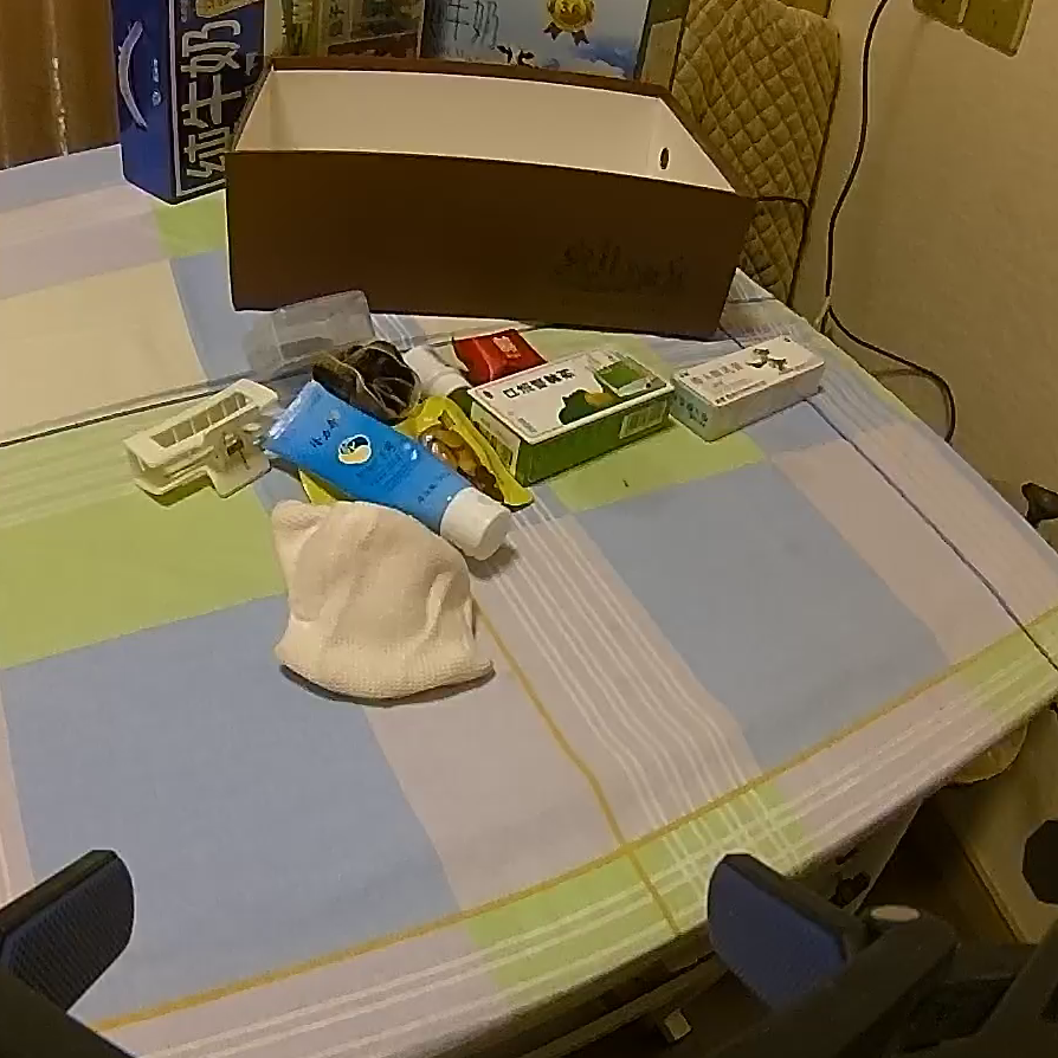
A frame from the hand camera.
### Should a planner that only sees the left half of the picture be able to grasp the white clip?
yes

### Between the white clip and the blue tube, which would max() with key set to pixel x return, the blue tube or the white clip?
the blue tube

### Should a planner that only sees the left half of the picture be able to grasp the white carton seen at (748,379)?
no

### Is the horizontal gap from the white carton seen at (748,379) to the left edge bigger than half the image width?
yes

